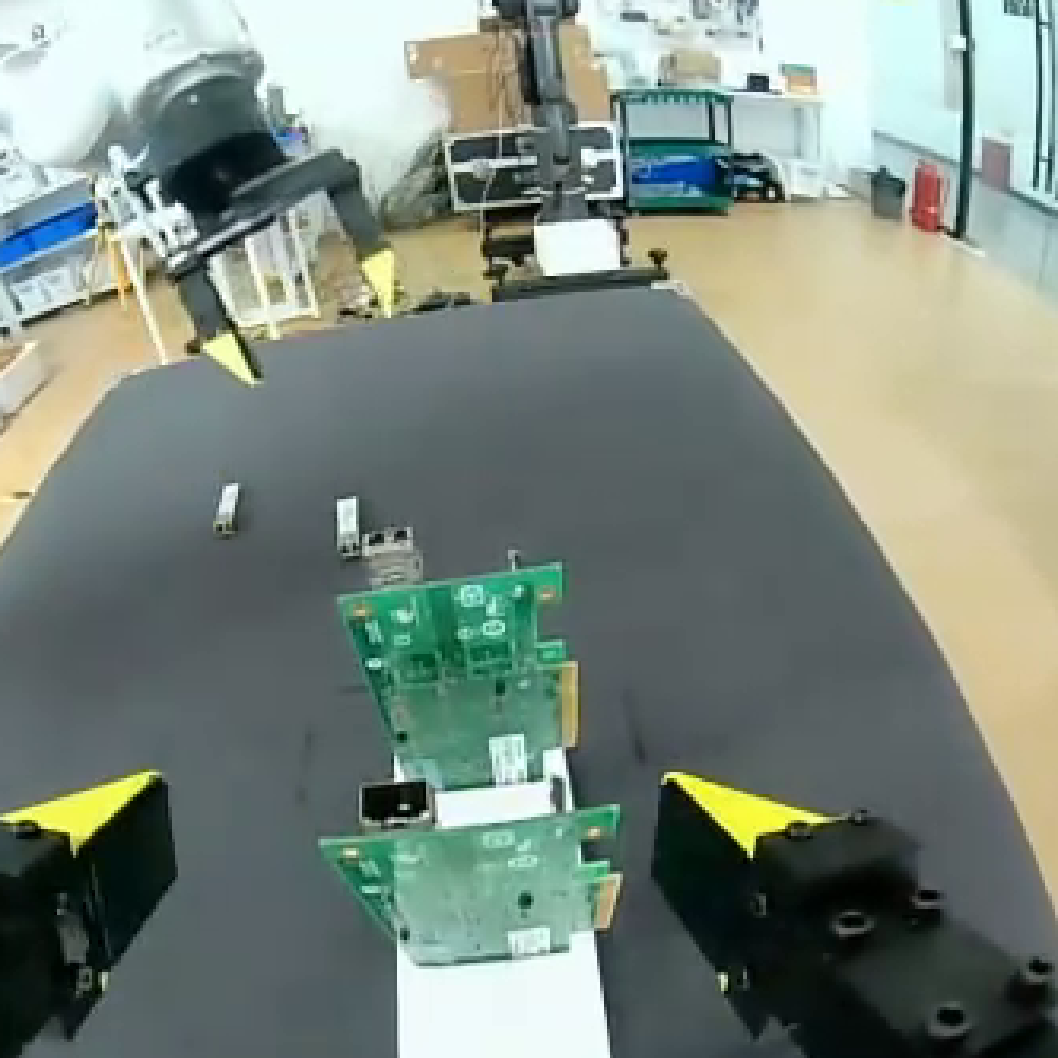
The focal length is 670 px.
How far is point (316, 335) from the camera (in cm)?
70.8
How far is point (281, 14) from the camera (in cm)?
257.4
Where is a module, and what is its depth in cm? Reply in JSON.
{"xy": [474, 697], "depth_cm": 22.0}
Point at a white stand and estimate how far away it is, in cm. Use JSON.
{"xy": [503, 1034], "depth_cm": 20.4}
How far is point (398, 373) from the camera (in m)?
0.608
